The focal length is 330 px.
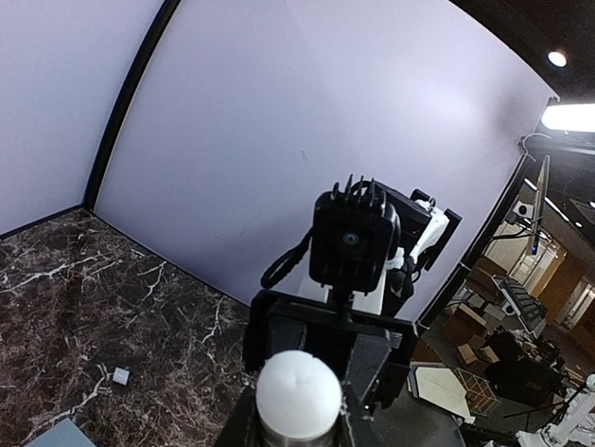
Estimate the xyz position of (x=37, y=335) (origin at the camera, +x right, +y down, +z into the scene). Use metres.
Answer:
(-0.414, 0.179, 0.380)

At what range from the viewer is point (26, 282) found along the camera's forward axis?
1.472 ft

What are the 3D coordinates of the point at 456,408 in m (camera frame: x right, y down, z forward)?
(0.467, 0.537, 0.765)

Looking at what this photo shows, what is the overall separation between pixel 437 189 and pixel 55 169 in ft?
3.098

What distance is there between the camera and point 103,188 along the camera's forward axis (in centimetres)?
83.8

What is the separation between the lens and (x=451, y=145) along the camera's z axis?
0.726 metres

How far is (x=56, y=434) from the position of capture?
0.898 feet

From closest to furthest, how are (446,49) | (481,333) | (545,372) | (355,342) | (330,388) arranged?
(330,388)
(355,342)
(446,49)
(545,372)
(481,333)

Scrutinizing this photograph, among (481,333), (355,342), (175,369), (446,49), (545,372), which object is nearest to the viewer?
(355,342)

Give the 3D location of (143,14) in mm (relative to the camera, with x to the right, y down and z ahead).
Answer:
(-378, -517, 626)

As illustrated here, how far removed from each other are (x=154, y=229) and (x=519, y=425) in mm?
3548

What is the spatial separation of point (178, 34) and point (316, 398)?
0.891 m

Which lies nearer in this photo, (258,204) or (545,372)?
(258,204)

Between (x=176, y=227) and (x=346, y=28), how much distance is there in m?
0.675

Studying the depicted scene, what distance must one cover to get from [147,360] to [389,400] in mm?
455

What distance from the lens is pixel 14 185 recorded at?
1.648 feet

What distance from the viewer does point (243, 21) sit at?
0.692 m

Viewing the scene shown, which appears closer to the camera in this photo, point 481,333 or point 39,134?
point 39,134

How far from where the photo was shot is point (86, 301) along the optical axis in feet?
1.681

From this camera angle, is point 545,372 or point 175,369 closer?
point 175,369

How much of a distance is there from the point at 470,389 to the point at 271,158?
2.771 meters

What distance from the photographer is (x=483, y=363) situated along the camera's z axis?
2802 mm

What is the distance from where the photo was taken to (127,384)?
417 mm
